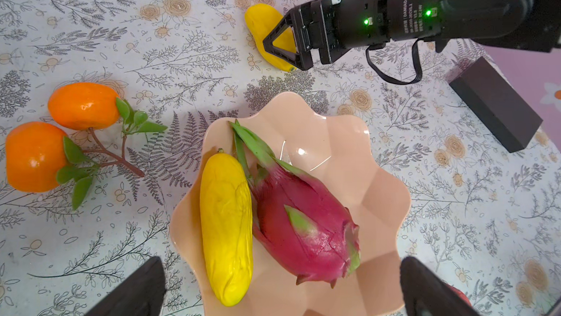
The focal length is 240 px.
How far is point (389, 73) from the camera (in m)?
0.44
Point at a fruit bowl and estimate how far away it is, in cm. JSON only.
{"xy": [324, 144], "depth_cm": 31.2}
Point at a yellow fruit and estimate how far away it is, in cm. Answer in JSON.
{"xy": [226, 194], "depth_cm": 21.5}
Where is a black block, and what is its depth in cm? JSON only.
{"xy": [486, 92], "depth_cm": 44.3}
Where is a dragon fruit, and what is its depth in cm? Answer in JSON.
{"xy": [305, 229], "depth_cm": 21.5}
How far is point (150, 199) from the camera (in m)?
0.27
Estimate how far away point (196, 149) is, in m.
0.31
